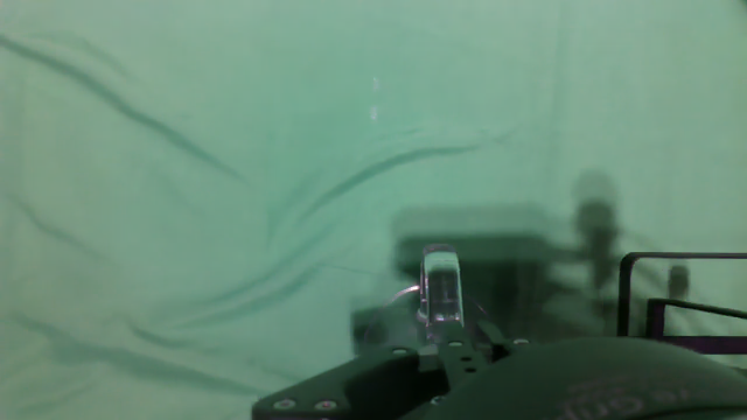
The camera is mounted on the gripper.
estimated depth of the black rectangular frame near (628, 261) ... 13.6 inches
